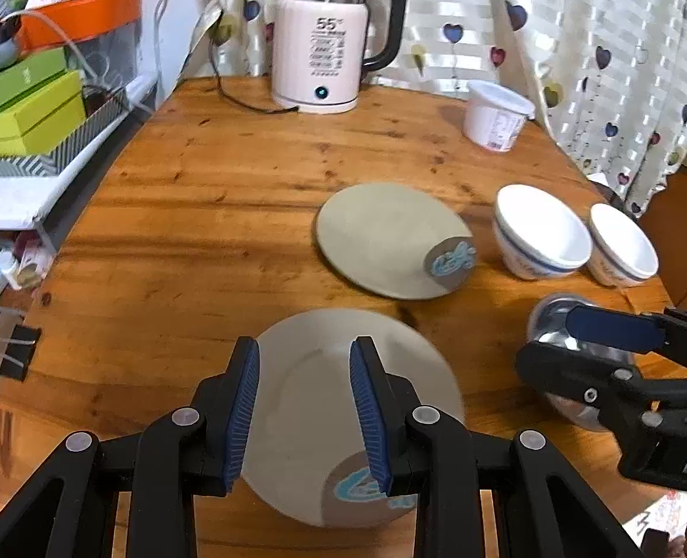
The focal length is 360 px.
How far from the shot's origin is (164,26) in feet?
1.770

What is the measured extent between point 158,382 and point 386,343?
0.163 m

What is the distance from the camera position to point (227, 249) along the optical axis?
1.008 feet

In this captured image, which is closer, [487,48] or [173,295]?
[173,295]

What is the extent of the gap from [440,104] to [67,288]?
675mm

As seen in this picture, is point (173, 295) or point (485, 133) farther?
point (485, 133)

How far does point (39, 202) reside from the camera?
1.024 feet

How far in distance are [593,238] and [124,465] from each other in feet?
1.404

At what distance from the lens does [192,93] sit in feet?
1.737

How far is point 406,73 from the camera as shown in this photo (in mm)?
638

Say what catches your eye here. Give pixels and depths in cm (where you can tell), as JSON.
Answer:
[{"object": "steel bowl", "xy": [573, 408]}, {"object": "pink kettle", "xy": [327, 40], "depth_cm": 42.4}, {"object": "white lidded tub", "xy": [497, 116], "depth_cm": 46.7}, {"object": "round wooden table", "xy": [187, 215], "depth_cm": 32.8}]

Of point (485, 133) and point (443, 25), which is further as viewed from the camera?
point (443, 25)

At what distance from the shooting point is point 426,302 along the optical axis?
30.2 centimetres

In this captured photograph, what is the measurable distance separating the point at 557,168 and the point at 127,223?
0.656 meters

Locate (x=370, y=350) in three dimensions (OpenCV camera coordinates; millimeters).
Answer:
(9, 23, 113)

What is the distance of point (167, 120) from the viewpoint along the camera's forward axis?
1.490ft

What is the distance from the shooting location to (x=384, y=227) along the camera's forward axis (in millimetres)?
342

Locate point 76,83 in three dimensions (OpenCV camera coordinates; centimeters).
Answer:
(-38.8, -28.8, 36.5)
